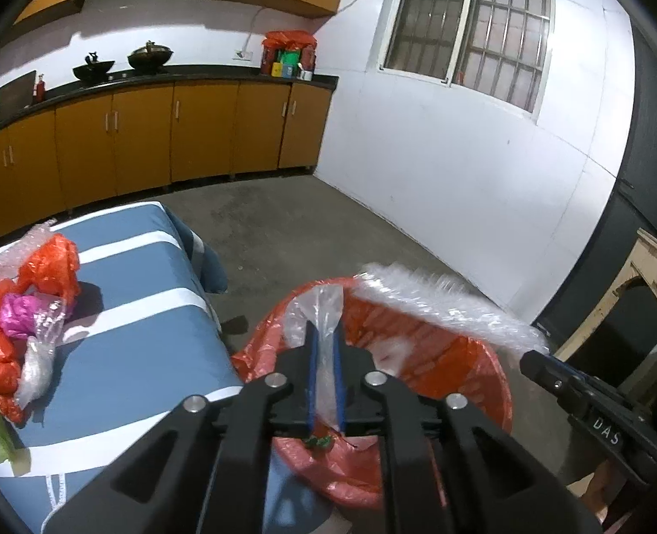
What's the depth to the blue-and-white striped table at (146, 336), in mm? Close to 195 millimetres.
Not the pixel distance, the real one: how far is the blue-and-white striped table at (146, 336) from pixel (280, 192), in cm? roughly 162.2 centimetres
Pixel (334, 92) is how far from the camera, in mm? I'd estimate 1677 millimetres.
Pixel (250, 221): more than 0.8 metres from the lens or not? Yes.
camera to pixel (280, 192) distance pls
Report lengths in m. About 1.706 metres.
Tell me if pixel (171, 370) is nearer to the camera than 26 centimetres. Yes.
